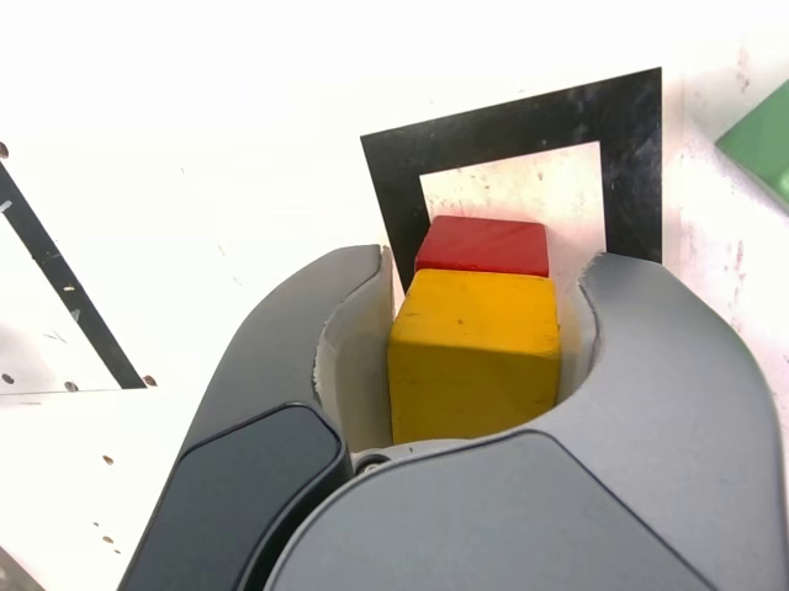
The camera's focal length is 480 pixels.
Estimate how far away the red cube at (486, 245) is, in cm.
15.2
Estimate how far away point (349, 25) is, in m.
0.155
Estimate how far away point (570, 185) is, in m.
0.164
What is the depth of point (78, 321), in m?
0.264
